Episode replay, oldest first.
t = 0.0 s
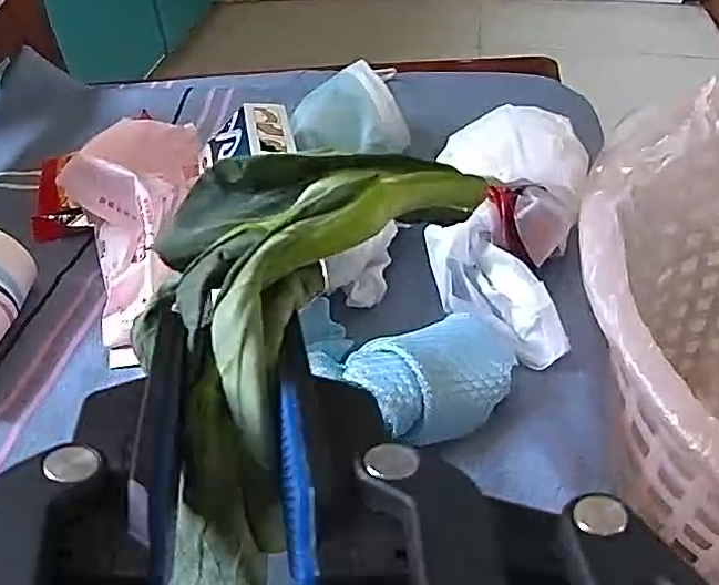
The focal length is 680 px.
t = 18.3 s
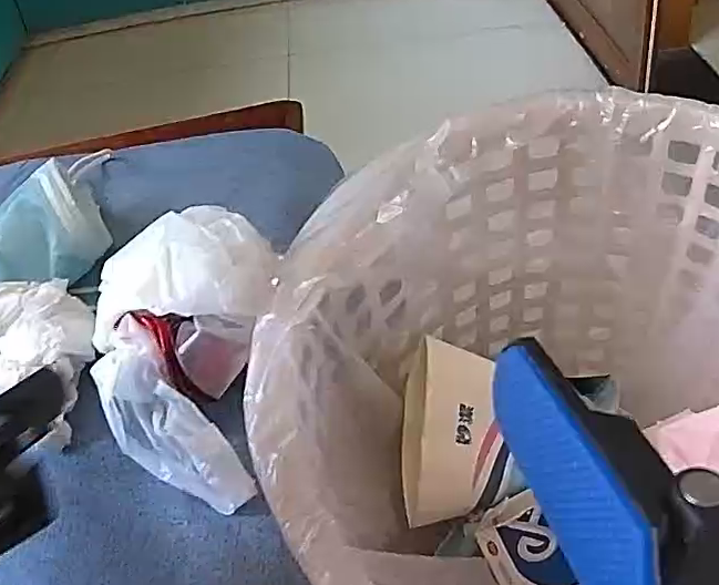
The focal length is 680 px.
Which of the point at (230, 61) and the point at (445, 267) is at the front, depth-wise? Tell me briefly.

Looks like the point at (445, 267).

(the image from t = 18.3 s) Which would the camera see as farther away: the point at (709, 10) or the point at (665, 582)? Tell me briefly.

The point at (709, 10), by depth.

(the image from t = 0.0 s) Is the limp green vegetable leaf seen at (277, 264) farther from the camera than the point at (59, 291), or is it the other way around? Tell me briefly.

The point at (59, 291) is the more distant one.

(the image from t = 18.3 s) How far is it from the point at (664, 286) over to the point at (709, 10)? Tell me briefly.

I get 129.1 cm.

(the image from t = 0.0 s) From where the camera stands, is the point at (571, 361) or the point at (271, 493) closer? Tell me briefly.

Should be the point at (271, 493).

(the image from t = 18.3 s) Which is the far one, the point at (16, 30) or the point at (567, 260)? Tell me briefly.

The point at (16, 30) is the farther one.

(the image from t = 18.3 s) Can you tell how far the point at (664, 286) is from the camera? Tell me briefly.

35.3 cm from the camera.

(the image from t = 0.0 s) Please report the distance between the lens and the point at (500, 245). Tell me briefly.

The depth is 27.5 cm.

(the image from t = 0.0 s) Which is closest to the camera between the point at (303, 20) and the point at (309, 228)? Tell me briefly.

That's the point at (309, 228).

